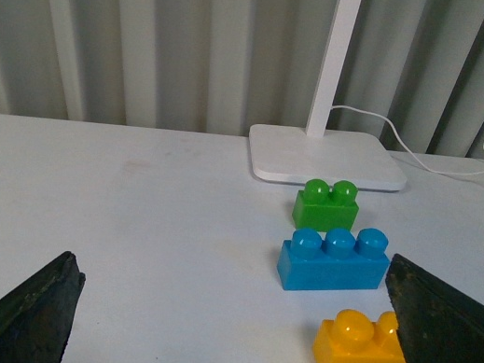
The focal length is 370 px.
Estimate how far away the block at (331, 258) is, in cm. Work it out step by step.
Real size ≈ 9.6 cm
Endpoints: (279, 259), (387, 258)
Size in the image = sqrt((387 - 279)^2 + (259 - 258)^2) = 108 px
Distance = focal length * real size / size in the image = 370 * 9.6 / 108 = 32.9 cm
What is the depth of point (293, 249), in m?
0.34
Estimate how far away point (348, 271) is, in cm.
33.7
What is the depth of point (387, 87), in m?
0.59
